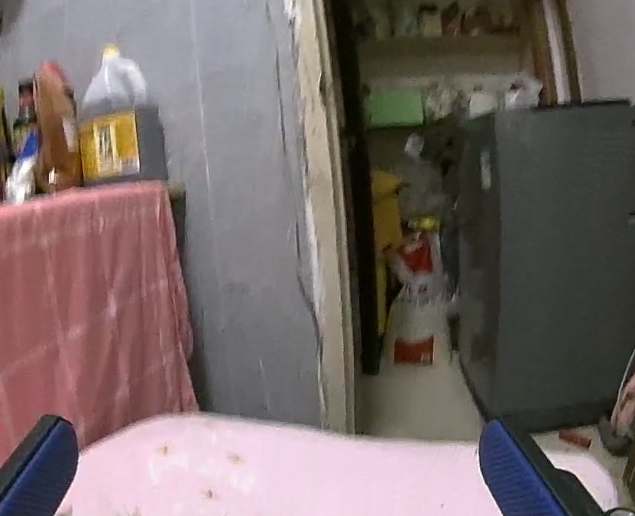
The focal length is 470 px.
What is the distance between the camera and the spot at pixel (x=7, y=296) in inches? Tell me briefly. Estimated at 14.3 inches.
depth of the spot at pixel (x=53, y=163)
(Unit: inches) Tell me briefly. Around 24.9 inches.
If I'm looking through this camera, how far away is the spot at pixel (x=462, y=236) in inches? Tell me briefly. Roughly 57.6 inches.
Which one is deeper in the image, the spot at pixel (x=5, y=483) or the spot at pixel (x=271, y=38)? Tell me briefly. Looks like the spot at pixel (x=271, y=38).
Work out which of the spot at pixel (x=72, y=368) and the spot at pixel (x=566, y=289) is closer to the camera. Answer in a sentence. The spot at pixel (x=72, y=368) sits closer.
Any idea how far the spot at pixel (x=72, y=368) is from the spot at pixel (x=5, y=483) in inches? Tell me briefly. Around 17.2 inches, point to point.
